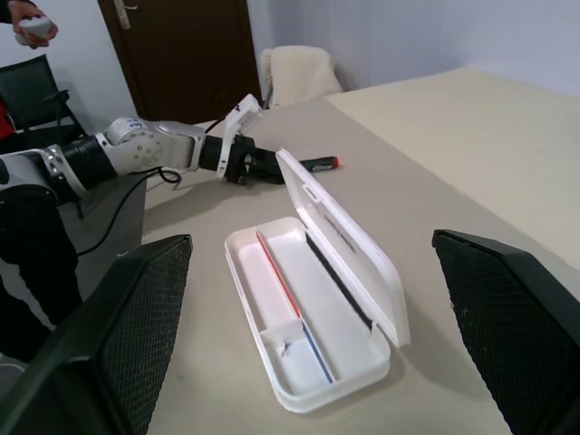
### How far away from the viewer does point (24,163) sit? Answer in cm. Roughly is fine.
38

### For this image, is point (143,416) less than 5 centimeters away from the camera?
no

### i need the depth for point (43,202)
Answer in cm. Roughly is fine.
39

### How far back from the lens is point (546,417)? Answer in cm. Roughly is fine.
6

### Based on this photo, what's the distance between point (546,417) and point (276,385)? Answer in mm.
213

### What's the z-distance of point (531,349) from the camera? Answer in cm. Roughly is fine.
6

